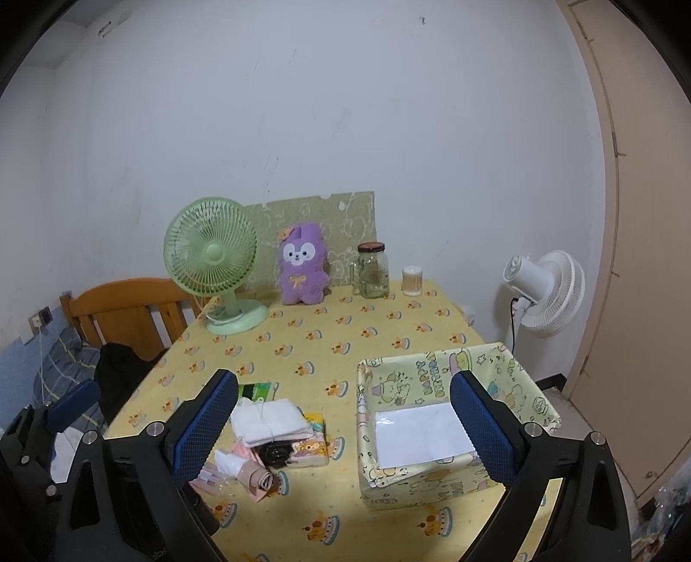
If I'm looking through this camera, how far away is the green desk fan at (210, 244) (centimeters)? 48.7 centimeters
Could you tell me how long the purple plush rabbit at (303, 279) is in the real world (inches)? 8.9 inches
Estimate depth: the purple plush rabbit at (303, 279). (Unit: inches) 27.6 inches
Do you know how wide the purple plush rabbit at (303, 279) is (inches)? 4.9 inches
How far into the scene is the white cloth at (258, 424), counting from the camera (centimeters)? 27.4 centimeters
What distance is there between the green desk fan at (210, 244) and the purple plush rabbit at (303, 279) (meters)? 0.277 meters
